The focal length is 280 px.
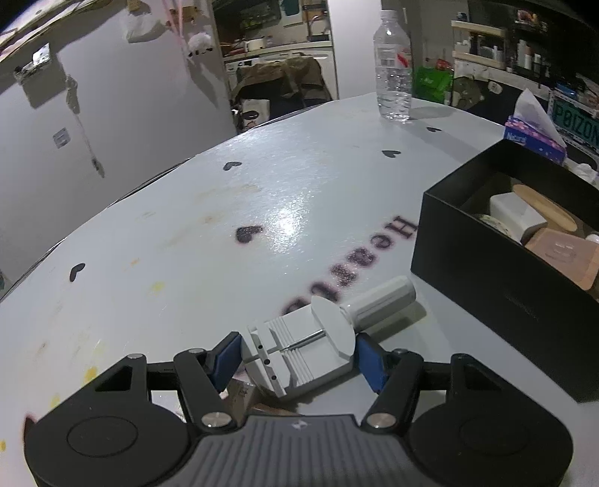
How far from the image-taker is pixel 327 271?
211mm

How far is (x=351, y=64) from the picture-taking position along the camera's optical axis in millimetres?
1497

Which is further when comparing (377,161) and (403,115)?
(403,115)

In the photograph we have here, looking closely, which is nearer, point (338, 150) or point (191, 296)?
point (191, 296)

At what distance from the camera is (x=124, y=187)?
845 millimetres

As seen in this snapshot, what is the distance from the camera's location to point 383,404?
0.219ft

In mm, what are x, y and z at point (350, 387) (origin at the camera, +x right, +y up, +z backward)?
(29, -65, -147)

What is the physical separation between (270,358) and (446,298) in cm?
12.8

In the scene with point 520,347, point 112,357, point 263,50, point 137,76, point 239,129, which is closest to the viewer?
point 520,347

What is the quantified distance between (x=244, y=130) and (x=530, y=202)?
1.10 m

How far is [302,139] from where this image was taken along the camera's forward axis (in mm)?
405

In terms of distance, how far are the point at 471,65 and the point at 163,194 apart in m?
1.69

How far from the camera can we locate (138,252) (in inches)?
10.32

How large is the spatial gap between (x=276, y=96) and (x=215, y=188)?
908mm

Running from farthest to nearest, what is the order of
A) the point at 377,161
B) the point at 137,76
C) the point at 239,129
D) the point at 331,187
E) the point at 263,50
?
1. the point at 263,50
2. the point at 239,129
3. the point at 137,76
4. the point at 377,161
5. the point at 331,187

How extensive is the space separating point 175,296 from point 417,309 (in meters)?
0.19

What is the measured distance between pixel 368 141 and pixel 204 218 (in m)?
0.27

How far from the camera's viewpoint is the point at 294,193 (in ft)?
0.97

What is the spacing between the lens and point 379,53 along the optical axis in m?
0.37

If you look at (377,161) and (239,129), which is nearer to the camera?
(377,161)

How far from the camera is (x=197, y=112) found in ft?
2.97

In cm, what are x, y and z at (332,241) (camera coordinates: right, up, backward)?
(2.8, 2.6, -23.3)

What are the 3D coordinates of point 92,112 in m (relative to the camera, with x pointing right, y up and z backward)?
(-0.694, 0.540, -0.628)
